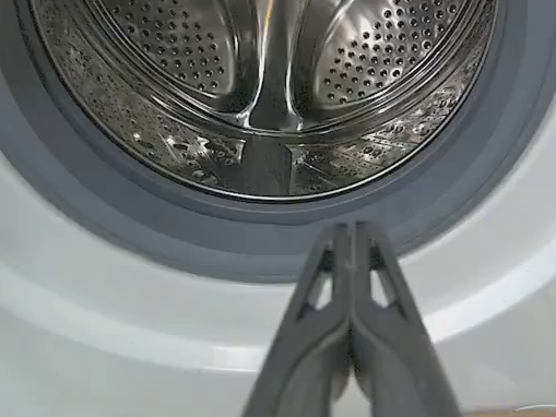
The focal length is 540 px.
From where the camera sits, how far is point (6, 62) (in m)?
0.312

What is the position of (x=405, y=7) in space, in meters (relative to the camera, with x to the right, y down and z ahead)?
(0.156, -0.251, 0.647)

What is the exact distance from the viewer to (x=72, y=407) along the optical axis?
1.499ft

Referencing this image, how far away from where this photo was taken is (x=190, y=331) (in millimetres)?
426

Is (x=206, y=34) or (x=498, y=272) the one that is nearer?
(x=498, y=272)

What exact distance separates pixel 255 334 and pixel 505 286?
195mm

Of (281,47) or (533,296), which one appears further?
(281,47)

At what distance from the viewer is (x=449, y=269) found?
37.9cm

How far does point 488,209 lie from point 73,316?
0.996 feet

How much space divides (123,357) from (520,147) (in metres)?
0.320

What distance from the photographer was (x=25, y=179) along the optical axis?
34.6 cm

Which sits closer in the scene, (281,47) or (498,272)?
(498,272)

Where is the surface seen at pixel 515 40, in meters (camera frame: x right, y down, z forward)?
(0.134, -0.097, 0.290)

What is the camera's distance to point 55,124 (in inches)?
14.11

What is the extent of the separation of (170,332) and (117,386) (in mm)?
64

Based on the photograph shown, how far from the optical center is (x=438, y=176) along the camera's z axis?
0.358 metres

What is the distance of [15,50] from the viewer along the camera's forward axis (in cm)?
32.7

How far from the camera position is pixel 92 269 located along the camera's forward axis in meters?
0.392

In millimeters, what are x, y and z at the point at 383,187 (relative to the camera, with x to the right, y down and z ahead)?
(80, -16, 409)

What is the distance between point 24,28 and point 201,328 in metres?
0.235

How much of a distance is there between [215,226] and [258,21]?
0.341m
